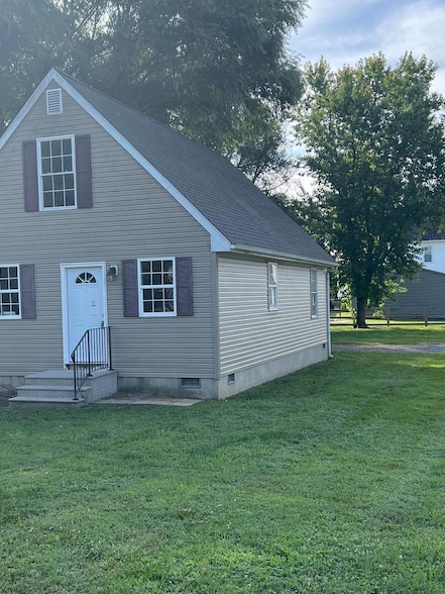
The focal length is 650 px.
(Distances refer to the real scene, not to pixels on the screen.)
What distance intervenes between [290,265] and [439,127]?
20.3m

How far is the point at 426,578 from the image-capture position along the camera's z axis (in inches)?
169

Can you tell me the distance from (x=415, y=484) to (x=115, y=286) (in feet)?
26.8

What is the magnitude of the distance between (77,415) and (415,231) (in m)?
30.1

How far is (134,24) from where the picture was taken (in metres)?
20.8

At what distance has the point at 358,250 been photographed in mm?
34638

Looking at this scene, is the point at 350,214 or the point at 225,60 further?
the point at 350,214

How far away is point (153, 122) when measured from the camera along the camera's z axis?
16788mm

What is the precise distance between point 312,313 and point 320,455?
11.9 meters

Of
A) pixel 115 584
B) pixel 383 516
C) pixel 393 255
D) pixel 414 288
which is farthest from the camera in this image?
pixel 414 288

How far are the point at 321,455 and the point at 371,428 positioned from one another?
5.98 feet

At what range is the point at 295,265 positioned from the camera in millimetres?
17728

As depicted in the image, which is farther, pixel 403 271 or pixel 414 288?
pixel 414 288

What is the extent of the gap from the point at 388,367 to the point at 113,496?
12576 mm

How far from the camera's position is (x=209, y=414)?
10.7 metres

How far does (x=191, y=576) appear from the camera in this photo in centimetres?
433

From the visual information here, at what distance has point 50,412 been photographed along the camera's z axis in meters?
11.3

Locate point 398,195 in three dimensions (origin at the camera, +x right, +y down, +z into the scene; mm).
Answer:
(9030, -5205, 33876)

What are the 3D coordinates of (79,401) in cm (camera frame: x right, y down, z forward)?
(-262, 191, 1175)

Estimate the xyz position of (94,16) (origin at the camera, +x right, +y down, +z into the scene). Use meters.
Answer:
(-4.20, -9.16, 21.44)

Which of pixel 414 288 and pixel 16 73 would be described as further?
pixel 414 288

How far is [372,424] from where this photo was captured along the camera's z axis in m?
9.63

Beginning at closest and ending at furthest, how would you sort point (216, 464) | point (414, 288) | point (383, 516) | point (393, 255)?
point (383, 516), point (216, 464), point (393, 255), point (414, 288)
